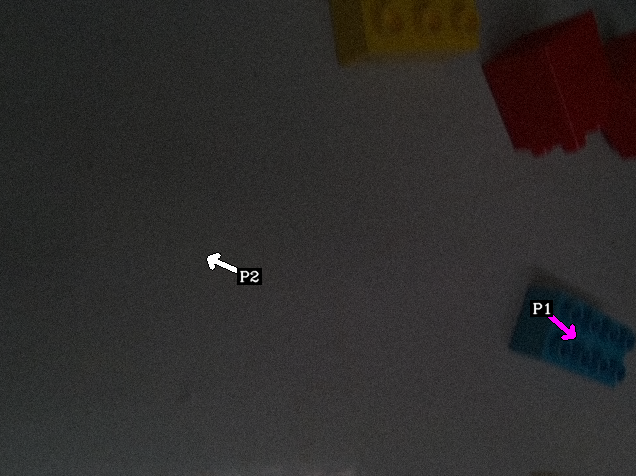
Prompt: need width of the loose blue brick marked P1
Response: approximately 0.031 m

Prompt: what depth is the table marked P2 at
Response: approximately 0.162 m

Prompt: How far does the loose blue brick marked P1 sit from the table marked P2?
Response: approximately 0.164 m

